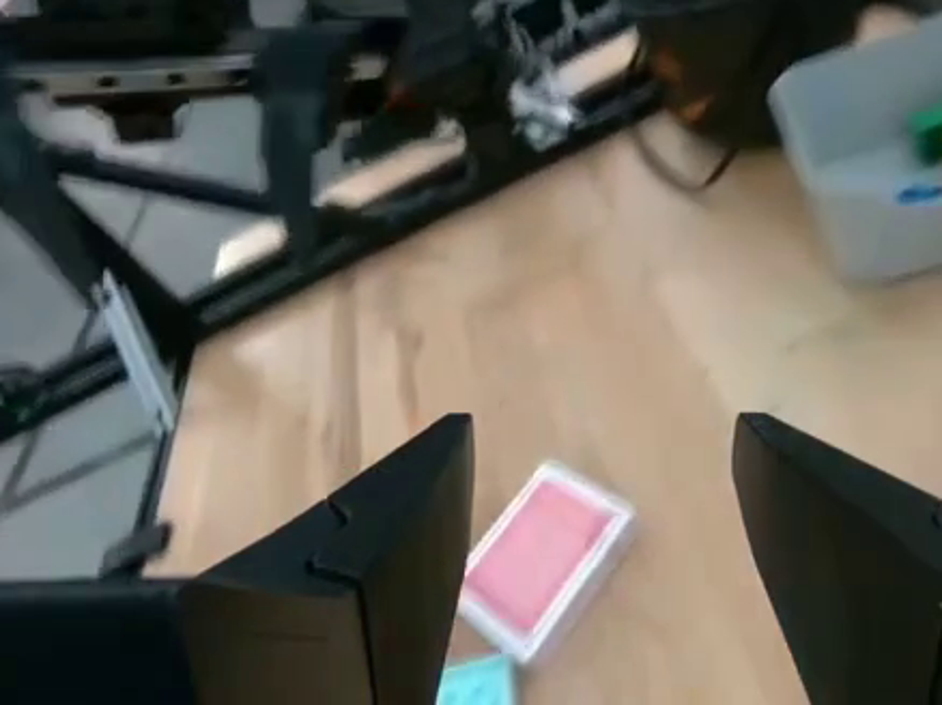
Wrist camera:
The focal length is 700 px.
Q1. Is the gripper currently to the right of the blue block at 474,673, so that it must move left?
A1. Yes.

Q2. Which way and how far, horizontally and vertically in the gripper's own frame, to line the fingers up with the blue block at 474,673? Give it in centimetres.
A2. Shift 4.1 cm left and 22.1 cm down.

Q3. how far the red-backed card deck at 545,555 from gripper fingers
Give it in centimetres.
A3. The gap is 26.7 cm.

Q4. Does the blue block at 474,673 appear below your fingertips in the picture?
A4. Yes.

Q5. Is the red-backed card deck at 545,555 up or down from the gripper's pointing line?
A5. Move down.

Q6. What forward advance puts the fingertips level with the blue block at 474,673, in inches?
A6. Roughly 6.2 in.

